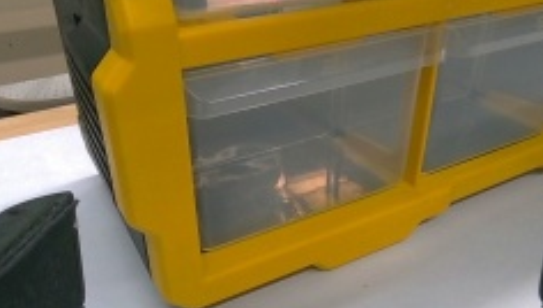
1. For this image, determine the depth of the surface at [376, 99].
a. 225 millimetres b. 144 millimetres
a.
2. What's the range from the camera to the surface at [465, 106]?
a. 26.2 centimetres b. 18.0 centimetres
a.
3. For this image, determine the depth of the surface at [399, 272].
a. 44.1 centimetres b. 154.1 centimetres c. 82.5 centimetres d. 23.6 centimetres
d.
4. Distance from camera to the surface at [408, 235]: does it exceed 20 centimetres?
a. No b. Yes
b.
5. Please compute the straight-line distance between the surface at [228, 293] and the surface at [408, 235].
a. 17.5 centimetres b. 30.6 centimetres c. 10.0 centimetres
c.
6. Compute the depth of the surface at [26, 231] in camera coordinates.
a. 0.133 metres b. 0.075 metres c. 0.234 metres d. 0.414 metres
b.
